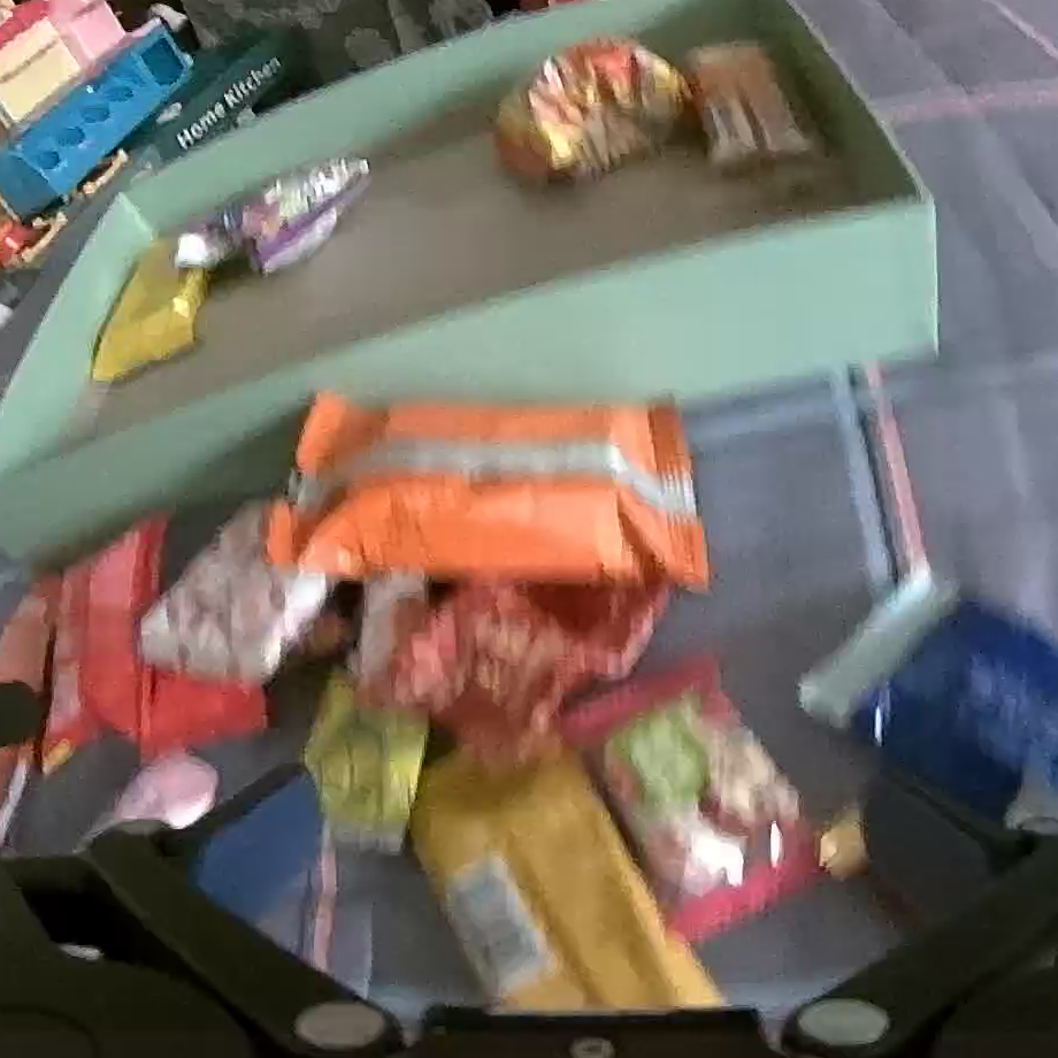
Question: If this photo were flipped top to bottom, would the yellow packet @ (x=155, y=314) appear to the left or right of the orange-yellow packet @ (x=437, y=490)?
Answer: left

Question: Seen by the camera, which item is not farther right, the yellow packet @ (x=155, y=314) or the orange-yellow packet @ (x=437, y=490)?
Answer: the yellow packet

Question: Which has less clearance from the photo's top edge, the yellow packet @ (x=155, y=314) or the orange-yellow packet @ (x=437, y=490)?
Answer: the yellow packet

